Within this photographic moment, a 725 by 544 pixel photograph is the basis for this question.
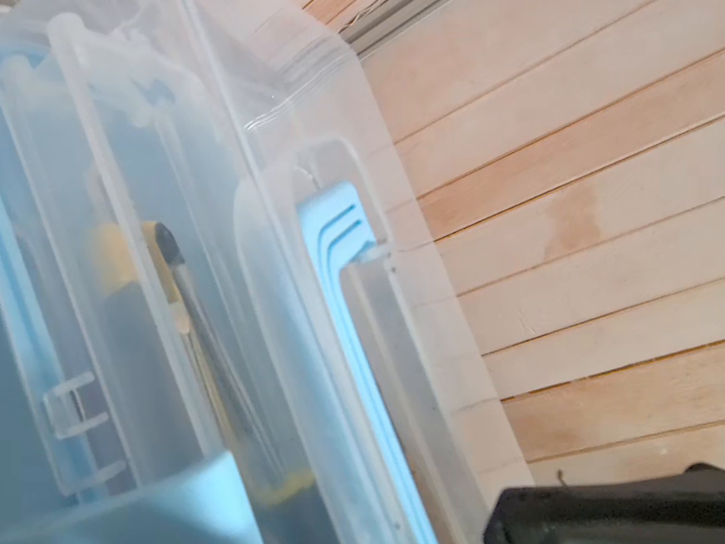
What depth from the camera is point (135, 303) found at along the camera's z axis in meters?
0.107

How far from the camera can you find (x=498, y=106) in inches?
28.54

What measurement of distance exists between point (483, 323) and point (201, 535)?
648mm

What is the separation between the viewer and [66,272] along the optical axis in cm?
11.0

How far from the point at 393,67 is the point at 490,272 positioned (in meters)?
0.269

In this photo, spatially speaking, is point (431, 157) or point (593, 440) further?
point (431, 157)

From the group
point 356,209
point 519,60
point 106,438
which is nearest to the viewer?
point 106,438

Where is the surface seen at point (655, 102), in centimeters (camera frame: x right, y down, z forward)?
(27.4, -15.7, 68.1)

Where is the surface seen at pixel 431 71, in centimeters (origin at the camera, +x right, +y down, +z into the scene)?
(7.2, -22.7, 74.9)

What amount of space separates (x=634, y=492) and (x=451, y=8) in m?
0.676

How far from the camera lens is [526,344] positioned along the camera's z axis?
27.77 inches

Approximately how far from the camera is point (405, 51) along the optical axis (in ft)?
2.496

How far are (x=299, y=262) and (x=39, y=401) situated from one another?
6.4 centimetres

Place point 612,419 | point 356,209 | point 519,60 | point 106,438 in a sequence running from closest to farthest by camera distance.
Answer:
point 106,438 < point 356,209 < point 612,419 < point 519,60

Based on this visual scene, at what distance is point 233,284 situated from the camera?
0.111 m

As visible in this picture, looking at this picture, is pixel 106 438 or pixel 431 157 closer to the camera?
pixel 106 438

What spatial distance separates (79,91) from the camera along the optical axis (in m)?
0.106

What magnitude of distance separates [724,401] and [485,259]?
9.52 inches

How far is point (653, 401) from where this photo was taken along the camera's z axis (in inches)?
26.33

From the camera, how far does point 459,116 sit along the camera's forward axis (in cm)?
73.8

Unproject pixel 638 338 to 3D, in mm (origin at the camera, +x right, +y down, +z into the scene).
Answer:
(260, 65, 674)

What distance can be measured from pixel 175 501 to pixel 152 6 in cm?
9.1
